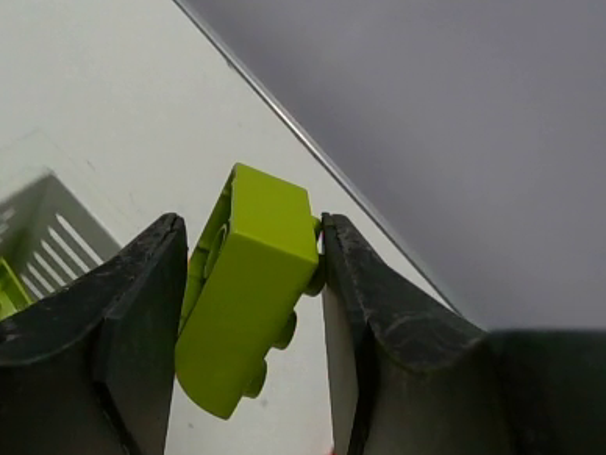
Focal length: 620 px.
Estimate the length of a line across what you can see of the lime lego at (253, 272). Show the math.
Actual span ≈ 5.6 cm
Endpoints: (193, 400), (296, 184)
Span in pixels = √((296 - 193)² + (400 - 184)²) = 239 px
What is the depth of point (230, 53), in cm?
55.9
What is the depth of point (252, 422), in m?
0.369
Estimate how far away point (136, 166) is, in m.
0.421
